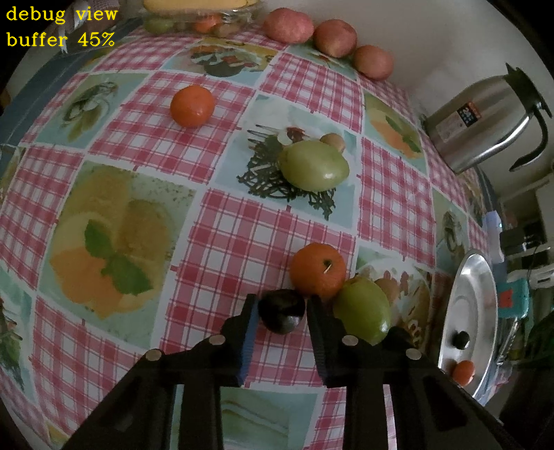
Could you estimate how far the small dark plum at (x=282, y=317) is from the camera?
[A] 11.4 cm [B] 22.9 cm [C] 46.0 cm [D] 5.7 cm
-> [A] 11.4 cm
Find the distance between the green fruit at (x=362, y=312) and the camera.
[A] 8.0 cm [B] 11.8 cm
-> [B] 11.8 cm
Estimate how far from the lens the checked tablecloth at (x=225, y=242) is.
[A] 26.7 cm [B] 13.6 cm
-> [B] 13.6 cm
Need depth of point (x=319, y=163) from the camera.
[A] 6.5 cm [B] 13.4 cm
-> [B] 13.4 cm
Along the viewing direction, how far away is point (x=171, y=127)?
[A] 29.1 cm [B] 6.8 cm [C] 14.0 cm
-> [C] 14.0 cm
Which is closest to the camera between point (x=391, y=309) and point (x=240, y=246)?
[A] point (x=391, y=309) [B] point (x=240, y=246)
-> [B] point (x=240, y=246)
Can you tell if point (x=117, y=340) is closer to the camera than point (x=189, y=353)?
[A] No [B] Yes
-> [A] No
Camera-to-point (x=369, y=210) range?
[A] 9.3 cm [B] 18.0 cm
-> [B] 18.0 cm
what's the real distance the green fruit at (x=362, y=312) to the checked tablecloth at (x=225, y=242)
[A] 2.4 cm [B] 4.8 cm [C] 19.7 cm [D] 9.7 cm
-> [D] 9.7 cm
